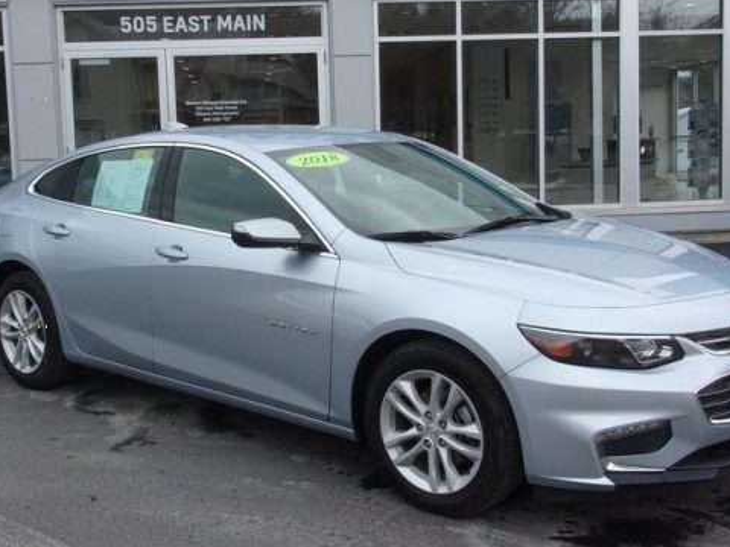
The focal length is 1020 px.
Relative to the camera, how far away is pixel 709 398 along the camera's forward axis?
3826mm

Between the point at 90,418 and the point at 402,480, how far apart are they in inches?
84.8

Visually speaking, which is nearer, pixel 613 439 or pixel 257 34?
pixel 613 439

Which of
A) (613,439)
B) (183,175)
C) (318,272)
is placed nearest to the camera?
(613,439)

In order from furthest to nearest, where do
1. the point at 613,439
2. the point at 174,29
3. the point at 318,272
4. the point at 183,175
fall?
the point at 174,29
the point at 183,175
the point at 318,272
the point at 613,439

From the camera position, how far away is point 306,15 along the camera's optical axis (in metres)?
12.3

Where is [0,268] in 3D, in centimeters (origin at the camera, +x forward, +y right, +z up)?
(613, -222, 3)

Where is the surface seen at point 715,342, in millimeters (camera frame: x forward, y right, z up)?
(3932, 1340, -264)

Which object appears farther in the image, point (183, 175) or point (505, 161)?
point (505, 161)

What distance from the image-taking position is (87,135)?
1233cm

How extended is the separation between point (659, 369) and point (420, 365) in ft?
3.01

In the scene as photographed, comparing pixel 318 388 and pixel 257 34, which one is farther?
pixel 257 34

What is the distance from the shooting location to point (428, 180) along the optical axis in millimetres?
5303

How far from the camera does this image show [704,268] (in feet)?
14.7

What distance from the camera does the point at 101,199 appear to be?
568 centimetres

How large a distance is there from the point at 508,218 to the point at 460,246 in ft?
2.57

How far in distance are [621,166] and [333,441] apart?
349 inches

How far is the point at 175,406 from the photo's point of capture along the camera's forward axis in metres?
5.84

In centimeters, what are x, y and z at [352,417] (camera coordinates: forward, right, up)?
(440, -6, -62)

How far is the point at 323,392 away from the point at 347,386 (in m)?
0.16

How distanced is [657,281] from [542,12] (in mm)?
9146

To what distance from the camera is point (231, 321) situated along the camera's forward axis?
4.75m

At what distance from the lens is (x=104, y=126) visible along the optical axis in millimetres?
12346
